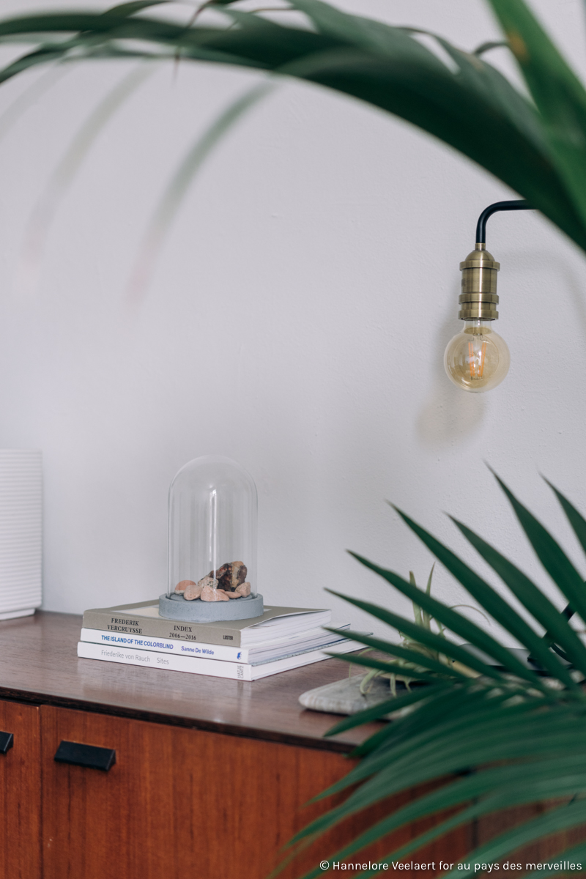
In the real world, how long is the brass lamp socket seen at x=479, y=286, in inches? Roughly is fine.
Approximately 3 in.
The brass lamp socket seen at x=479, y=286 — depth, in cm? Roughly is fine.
It's about 119 cm away.
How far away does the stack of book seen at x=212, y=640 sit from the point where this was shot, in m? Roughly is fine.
About 1.19 m from the camera.
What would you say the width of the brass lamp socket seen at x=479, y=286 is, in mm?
Close to 34 mm.
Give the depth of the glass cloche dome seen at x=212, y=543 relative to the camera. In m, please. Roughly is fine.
1.38 m, roughly.
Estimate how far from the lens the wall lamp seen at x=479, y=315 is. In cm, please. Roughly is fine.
It's roughly 119 cm from the lens.
